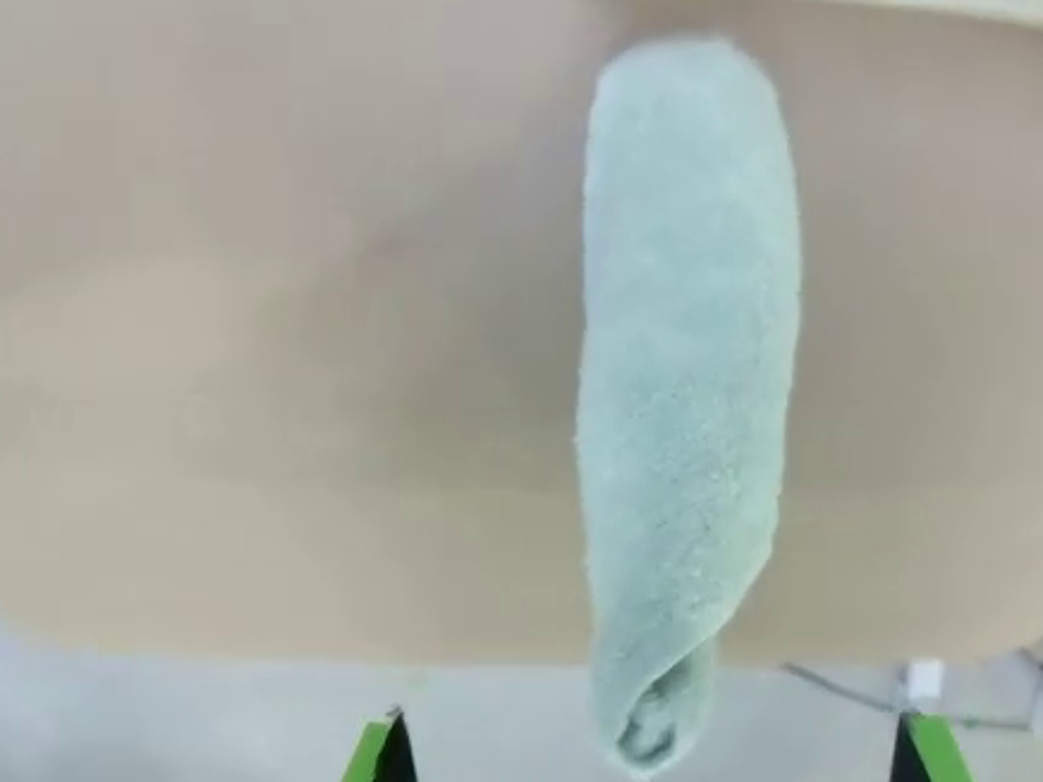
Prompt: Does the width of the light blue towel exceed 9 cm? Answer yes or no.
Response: no

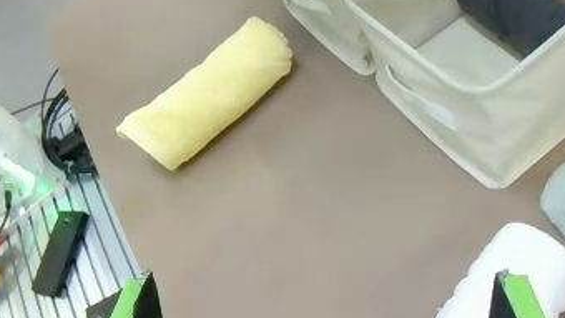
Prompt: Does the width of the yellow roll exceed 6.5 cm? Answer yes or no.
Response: yes

